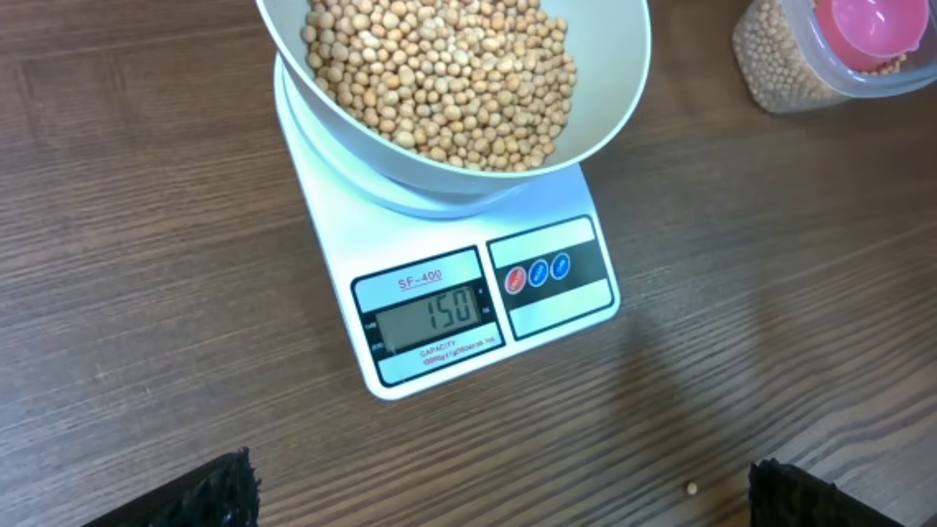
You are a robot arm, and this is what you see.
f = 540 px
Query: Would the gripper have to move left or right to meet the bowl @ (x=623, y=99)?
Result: right
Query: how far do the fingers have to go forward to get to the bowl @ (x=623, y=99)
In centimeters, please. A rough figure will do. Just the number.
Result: 18
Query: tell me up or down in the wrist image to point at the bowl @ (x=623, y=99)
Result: up
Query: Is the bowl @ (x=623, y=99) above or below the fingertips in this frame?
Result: above
